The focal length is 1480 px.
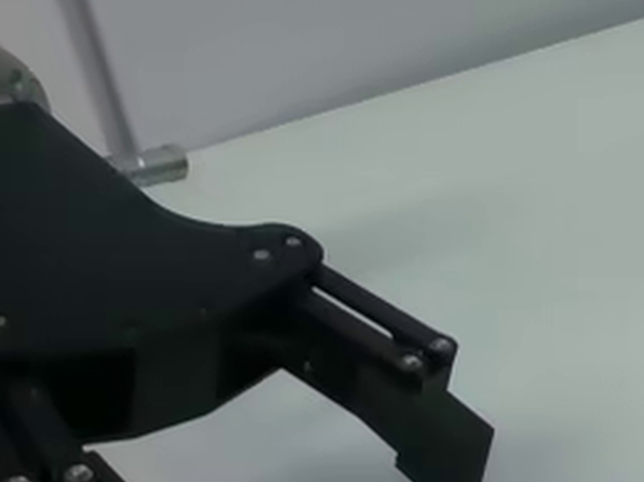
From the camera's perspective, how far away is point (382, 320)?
317mm

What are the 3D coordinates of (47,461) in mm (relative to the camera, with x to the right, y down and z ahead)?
(-48, 39, 268)

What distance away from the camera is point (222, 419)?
50.6 cm

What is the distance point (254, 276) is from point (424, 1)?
1.538 feet

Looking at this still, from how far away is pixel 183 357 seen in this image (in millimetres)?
301

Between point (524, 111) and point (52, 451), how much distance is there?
1.493ft

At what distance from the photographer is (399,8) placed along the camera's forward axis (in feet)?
2.50

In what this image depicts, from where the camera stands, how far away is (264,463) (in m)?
0.47

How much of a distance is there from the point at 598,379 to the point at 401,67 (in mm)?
342

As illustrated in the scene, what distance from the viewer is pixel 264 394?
0.51m

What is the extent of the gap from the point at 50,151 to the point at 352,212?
11.35 inches

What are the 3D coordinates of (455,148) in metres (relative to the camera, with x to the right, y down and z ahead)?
(0.060, -0.042, 0.671)

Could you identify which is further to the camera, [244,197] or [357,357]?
[244,197]

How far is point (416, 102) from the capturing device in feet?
2.42

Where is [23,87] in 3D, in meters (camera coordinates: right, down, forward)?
(-0.074, -0.038, 0.382)

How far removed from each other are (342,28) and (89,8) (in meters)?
0.12

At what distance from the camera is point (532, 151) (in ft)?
2.12

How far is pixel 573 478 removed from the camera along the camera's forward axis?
16.63 inches

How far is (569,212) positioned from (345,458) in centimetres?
16.7

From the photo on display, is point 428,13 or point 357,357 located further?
point 428,13
